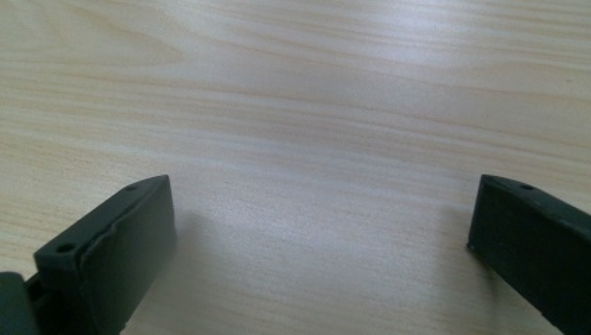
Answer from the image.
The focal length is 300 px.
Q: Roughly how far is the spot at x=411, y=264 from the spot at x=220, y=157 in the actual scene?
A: My estimate is 3.0 in.
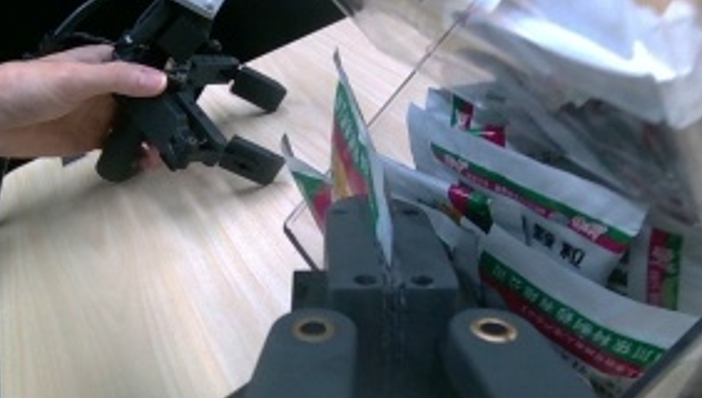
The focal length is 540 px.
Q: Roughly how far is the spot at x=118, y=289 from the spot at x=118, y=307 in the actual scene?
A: My estimate is 0.6 in.
